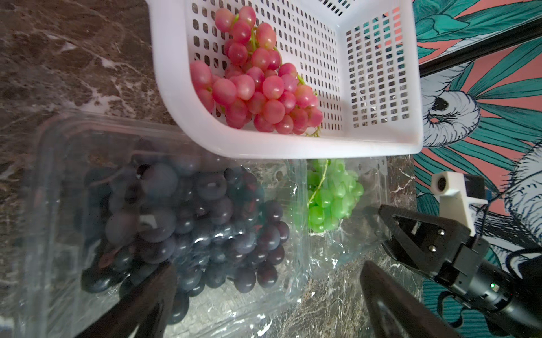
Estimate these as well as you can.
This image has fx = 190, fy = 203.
Your fingertips get to the container at (83, 142) if you move the hand 134 mm to the left, 38 mm up and 68 mm forward.
The axial distance from the jaws to the white basket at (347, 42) is 328 mm.
As shown by the wrist cam, the gripper reaches the white basket in aim by moving up.
From the hand's current position, the white basket is to the right.
